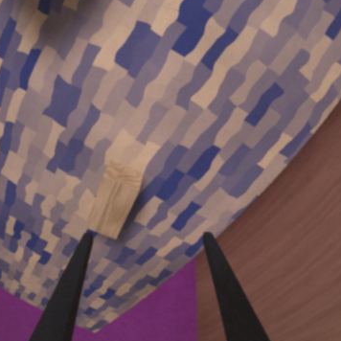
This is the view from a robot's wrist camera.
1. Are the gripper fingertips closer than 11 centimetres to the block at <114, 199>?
Yes.
